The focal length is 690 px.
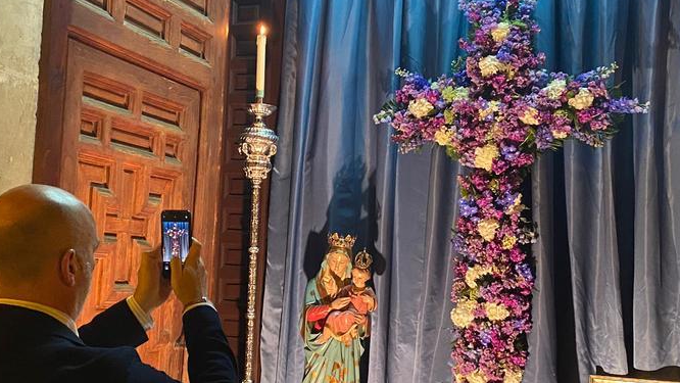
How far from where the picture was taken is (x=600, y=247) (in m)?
2.84

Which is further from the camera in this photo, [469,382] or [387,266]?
[387,266]

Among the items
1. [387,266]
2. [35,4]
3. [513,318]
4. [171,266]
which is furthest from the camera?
[387,266]

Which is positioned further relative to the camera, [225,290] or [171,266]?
[225,290]

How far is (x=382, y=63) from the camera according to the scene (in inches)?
131

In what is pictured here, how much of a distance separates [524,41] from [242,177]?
150 centimetres

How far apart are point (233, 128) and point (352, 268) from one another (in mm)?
971

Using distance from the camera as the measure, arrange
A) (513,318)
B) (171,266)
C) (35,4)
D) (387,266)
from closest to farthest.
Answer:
(171,266)
(35,4)
(513,318)
(387,266)

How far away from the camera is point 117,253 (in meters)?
2.53

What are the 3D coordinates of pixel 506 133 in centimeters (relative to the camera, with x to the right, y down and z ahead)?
(63, -22, 262)

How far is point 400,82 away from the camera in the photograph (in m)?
3.26

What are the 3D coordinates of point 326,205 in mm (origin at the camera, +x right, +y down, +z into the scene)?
(-66, 70, 3343)

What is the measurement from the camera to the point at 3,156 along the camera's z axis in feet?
6.11

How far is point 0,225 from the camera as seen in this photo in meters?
1.12

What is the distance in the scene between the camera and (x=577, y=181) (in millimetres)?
2909

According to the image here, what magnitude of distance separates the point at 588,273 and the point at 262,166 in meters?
1.47

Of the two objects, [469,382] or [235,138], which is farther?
[235,138]

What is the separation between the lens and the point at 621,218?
289cm

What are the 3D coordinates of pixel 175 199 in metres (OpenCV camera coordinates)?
(-0.68, 0.03, 2.87)

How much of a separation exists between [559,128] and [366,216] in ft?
3.49

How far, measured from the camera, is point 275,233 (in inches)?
134

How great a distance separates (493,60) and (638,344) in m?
1.29

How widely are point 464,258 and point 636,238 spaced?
28.2 inches
